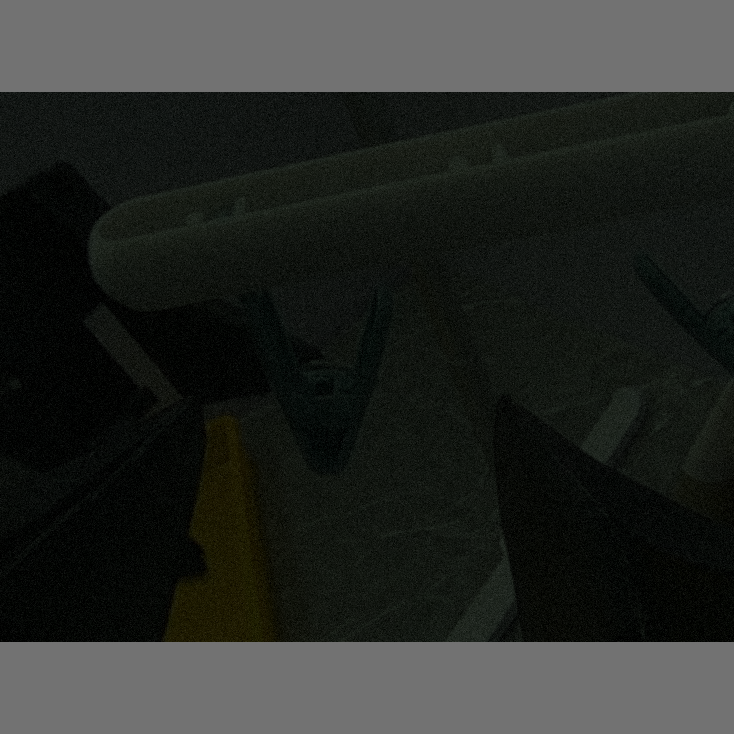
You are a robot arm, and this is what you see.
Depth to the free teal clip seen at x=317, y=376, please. 17 centimeters
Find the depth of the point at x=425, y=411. 79 centimeters
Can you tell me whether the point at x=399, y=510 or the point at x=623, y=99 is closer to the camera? The point at x=623, y=99
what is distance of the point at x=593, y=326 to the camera 78 centimeters
